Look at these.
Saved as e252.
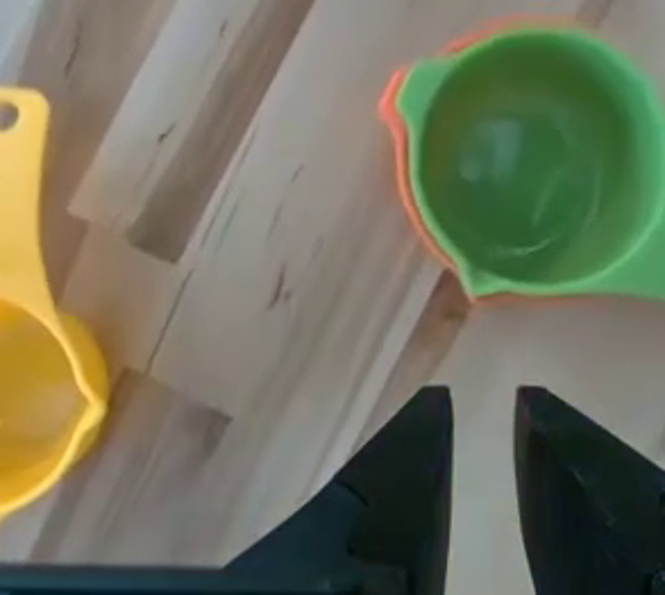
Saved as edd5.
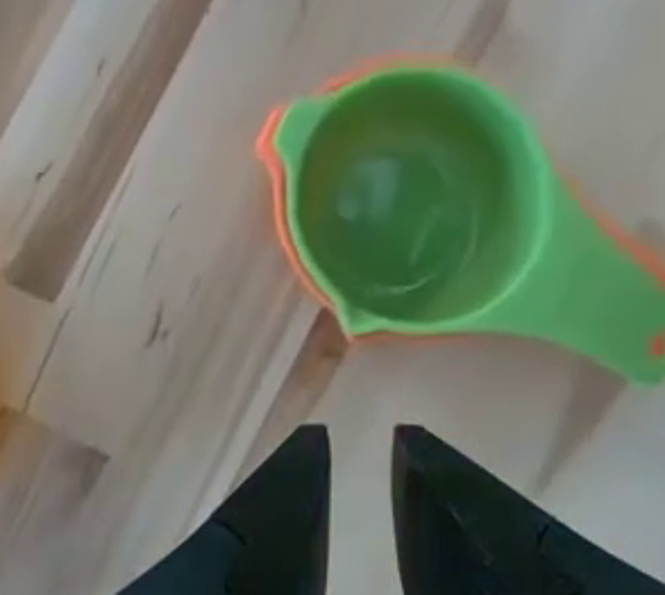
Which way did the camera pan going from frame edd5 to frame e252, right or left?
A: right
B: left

B: left

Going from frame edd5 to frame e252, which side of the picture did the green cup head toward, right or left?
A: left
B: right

B: right

